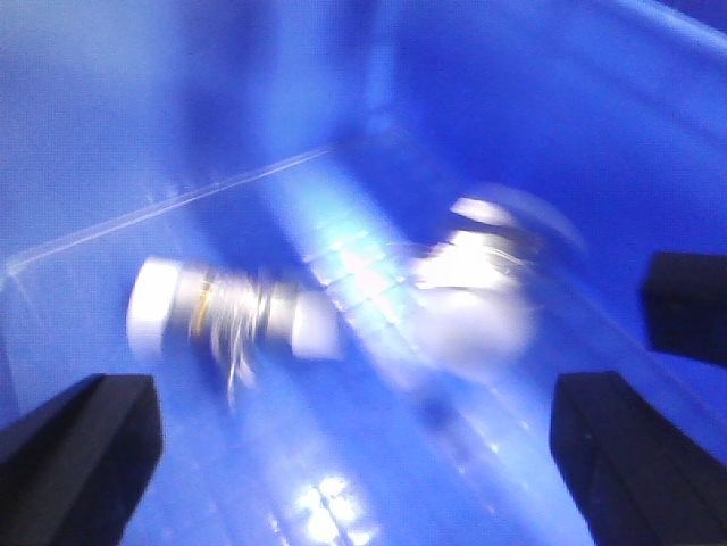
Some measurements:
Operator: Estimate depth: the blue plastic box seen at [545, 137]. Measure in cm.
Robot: 31.6 cm from the camera.
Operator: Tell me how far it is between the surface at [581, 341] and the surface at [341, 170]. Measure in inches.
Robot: Best guess: 7.9 in.
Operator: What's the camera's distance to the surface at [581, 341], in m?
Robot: Roughly 0.308 m from the viewpoint.
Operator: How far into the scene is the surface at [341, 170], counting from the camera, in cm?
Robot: The surface at [341, 170] sits about 41.4 cm away.
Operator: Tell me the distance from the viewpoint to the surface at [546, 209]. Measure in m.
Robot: 0.336 m from the camera.
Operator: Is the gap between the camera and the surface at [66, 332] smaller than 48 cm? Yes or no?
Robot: Yes.
